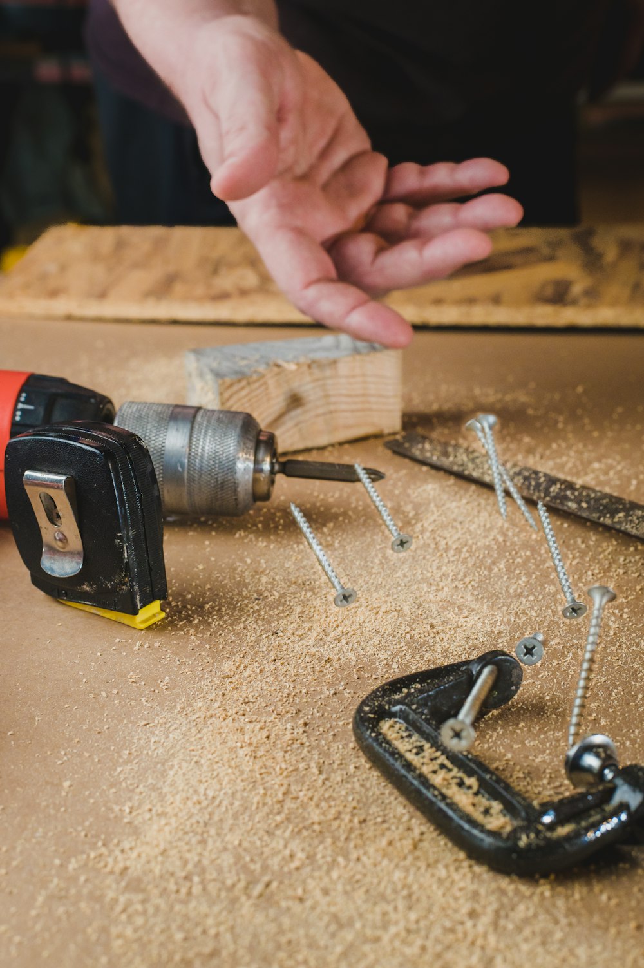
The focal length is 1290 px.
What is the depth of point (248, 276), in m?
0.751
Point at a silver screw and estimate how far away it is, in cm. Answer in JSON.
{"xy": [589, 656], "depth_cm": 38.6}
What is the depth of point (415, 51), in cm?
72.2
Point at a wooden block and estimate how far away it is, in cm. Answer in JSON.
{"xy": [302, 387], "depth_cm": 55.6}
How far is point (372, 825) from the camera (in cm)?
36.7
